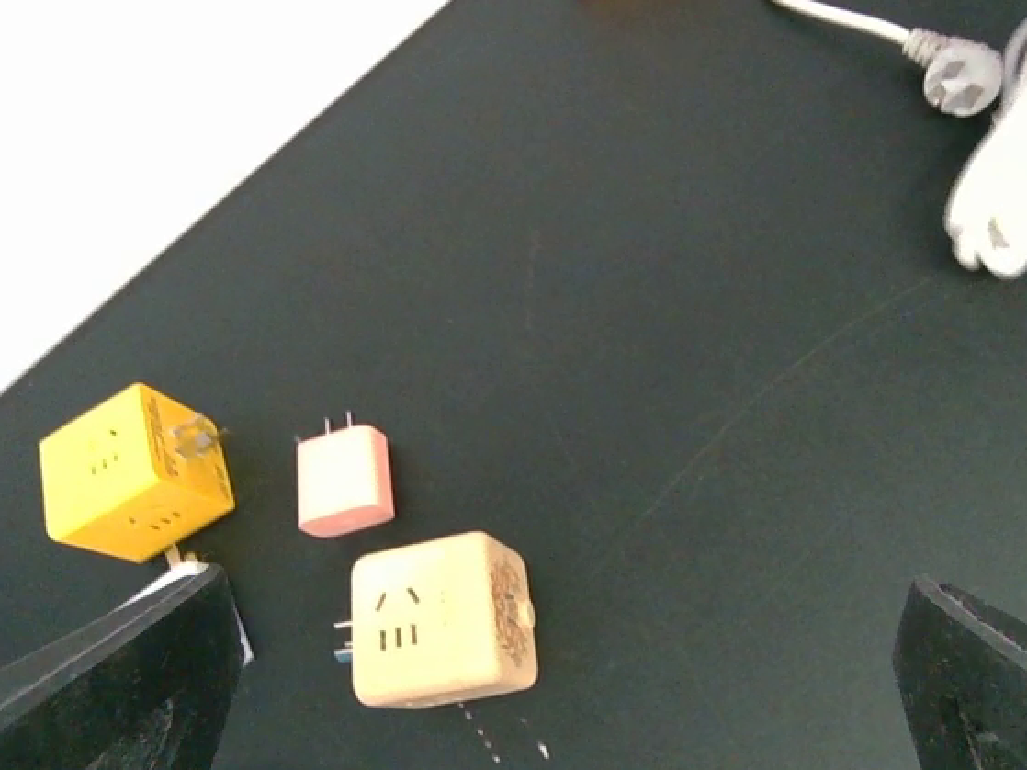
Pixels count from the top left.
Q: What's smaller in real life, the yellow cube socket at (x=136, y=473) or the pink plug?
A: The pink plug.
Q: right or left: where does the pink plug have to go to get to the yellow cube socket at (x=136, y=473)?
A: Left.
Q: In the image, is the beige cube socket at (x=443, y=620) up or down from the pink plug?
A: Down.
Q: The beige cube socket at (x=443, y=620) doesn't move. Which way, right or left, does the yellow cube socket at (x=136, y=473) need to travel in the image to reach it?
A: Right.
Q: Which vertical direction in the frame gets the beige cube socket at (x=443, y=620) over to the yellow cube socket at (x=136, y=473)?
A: Up.
